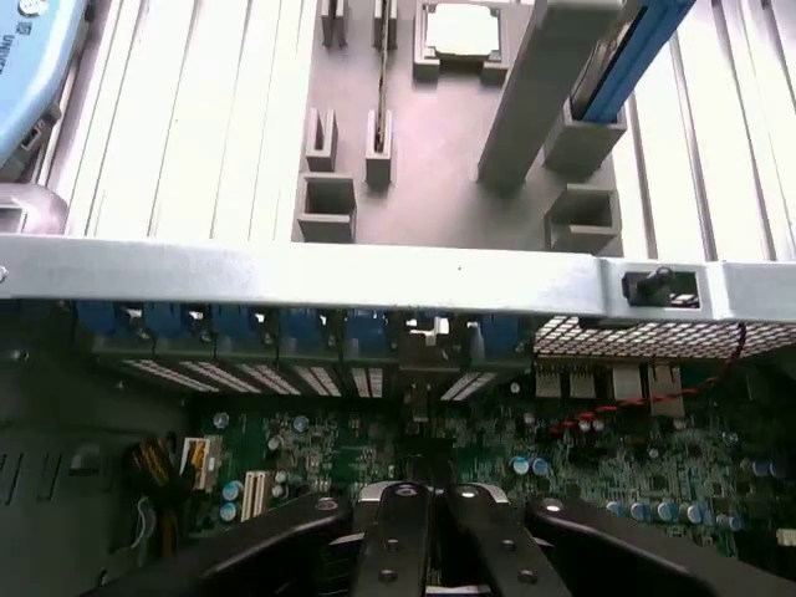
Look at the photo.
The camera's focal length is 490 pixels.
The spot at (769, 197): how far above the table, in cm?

~0.0 cm.

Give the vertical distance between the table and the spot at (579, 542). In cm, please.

~18.2 cm.

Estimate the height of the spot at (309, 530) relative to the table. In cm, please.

~18.2 cm.

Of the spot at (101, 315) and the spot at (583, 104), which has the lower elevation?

The spot at (583, 104).

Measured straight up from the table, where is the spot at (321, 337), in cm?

~13.0 cm.

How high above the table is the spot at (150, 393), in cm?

~6.6 cm.

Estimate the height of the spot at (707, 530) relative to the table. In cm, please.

~1.7 cm.

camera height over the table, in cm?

~28.4 cm.

